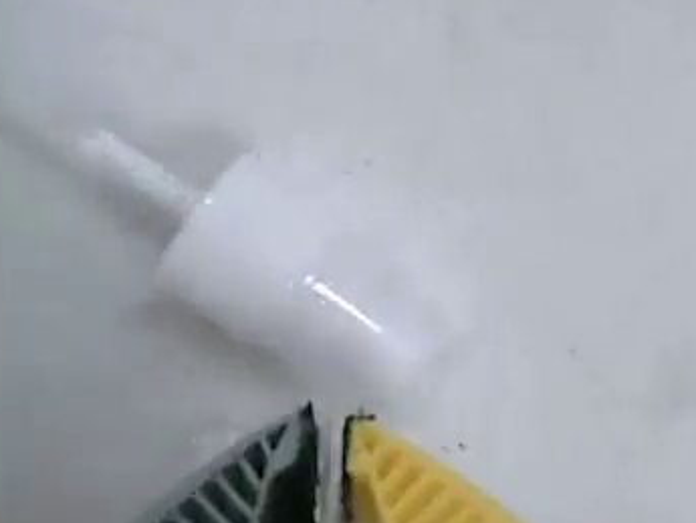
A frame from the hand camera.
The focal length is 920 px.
- Tell me the distance from the viewpoint to point x=224, y=475. Measure in centimetres. Just the number.
= 11.2
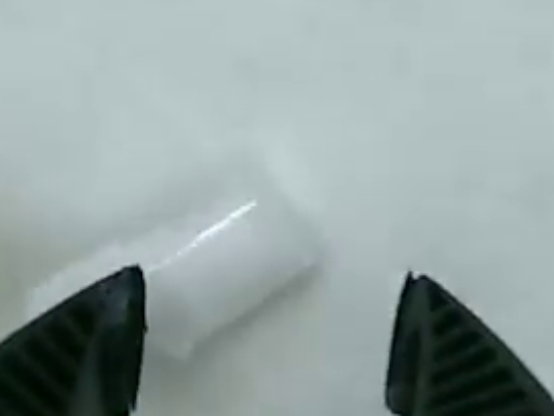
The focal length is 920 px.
- Tell me the distance from the viewpoint to point x=300, y=94. Measure in centimetres. Just the number.
= 14.1
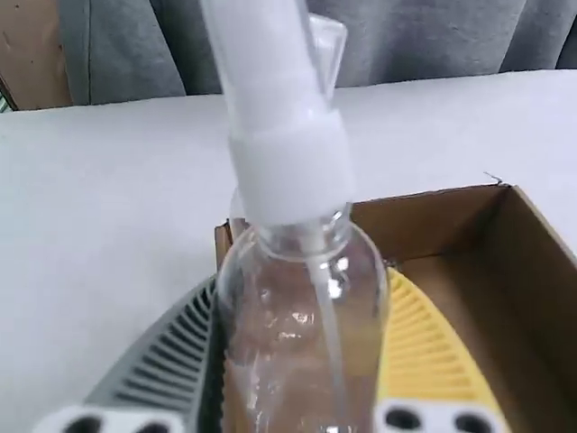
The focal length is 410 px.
- Tell me the distance from the viewpoint to point x=87, y=127. Measure in centimetres. Just the number.
= 34.7
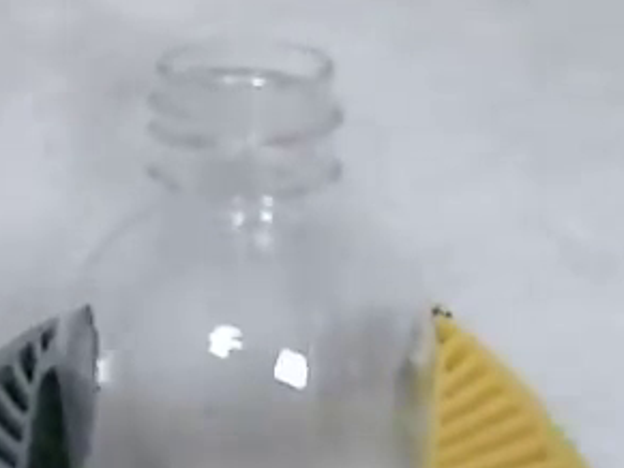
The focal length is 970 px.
- Tell me the distance from the viewpoint to point x=444, y=297. Measure in centimetres. Just the number.
= 12.9
